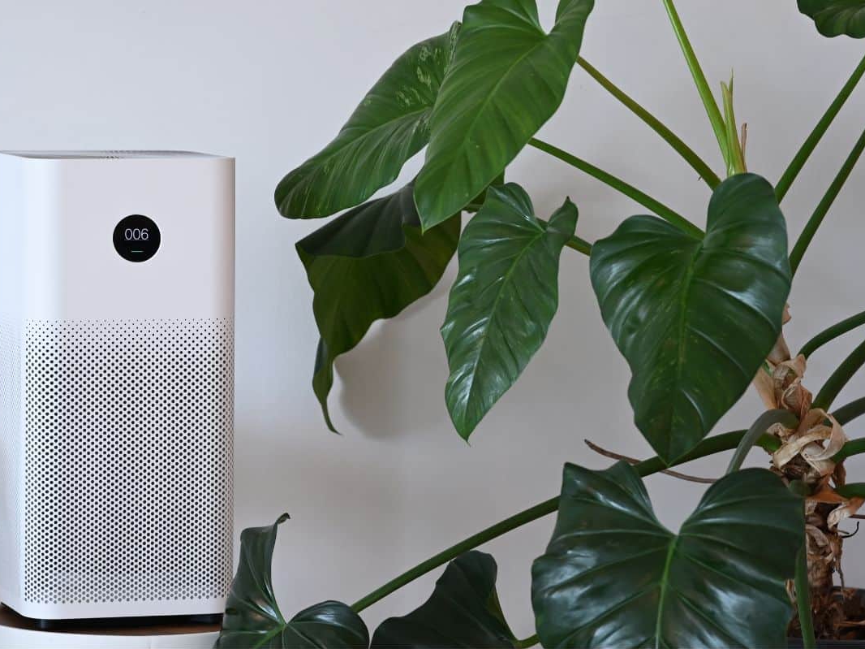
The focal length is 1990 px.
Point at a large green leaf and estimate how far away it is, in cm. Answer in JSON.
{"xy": [695, 309], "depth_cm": 194.6}
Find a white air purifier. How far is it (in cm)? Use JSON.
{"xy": [114, 383], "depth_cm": 225.9}
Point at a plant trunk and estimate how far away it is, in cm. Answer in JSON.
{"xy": [813, 474], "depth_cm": 229.1}
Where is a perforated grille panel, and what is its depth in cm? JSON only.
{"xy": [130, 460], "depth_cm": 226.7}
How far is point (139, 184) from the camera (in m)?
2.229
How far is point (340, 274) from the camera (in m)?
2.675
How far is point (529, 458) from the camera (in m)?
2.986
